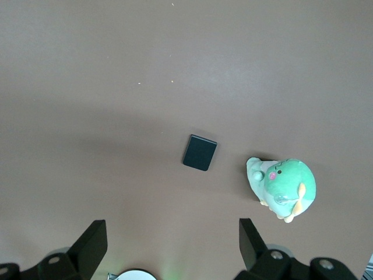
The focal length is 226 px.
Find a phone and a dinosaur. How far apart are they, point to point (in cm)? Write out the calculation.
Phone: at (199, 152), depth ≈ 59.8 cm
Dinosaur: at (283, 186), depth ≈ 45.2 cm
Difference in the image plane ≈ 17.1 cm
Depth difference = 59.8 − 45.2 = 14.6 cm
Total distance = √(difference in the image plane² + depth difference²) = √(17.1² + 14.6²) = 22.5 cm
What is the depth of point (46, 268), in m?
0.098
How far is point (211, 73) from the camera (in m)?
0.568
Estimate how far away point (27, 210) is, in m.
0.640
